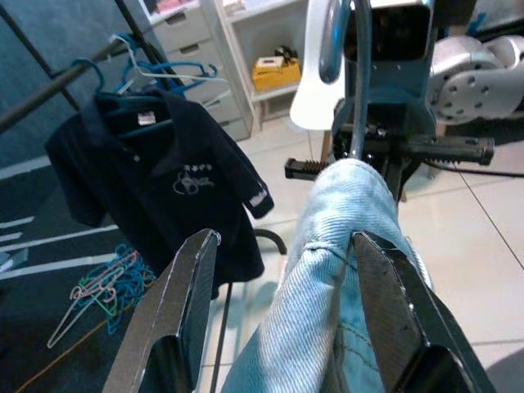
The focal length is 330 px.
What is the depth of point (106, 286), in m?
1.175
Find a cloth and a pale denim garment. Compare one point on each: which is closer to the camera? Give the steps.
Cloth: pixel (172, 182), depth ≈ 73.4 cm
Pale denim garment: pixel (309, 345), depth ≈ 9.3 cm
Compare the depths: 9.3 < 73.4
Closer to the camera: pale denim garment
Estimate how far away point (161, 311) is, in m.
0.071
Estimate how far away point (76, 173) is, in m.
0.642
